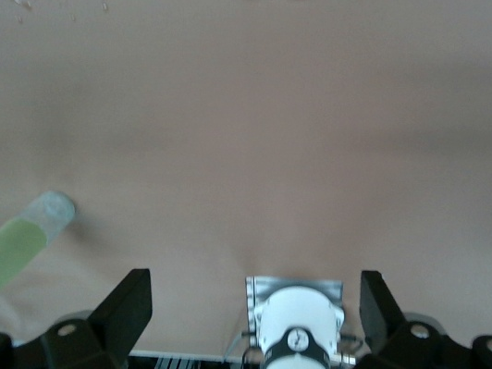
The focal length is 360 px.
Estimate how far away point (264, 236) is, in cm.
68.3
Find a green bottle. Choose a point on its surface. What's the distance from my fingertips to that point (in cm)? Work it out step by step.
Where the fingertips would meet: at (259, 279), depth ~ 16.4 cm
Green bottle: at (26, 234), depth ~ 57.9 cm
Forward = object depth - fingertip depth = 57.9 - 16.4 = 41.5 cm
Right of the fingertips ~ -40.8 cm
Down from the fingertips ~ 8.0 cm
Straight-line distance = sqrt(forward**2 + right**2 + down**2) = sqrt(41.5**2 + (-40.8)**2 + 8.0**2) = 58.7 cm
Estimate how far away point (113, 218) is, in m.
0.689
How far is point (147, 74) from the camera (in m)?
0.558
